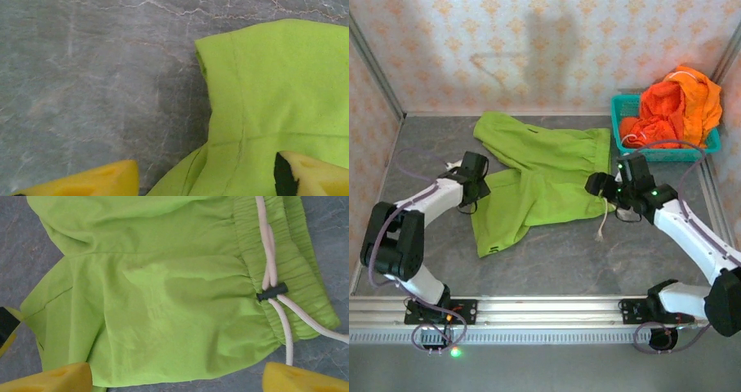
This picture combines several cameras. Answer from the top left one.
Gripper needs to face the green leg hem seen at x=221, y=110. What's the shift across and up/down? No need to be exact.
right by 7 mm / up by 7 mm

Measured only along the gripper's pointing direction, how far away from the fingertips is the green leg hem seen at x=221, y=110?
[a] 190 mm [b] 26 mm [c] 51 mm [d] 98 mm
b

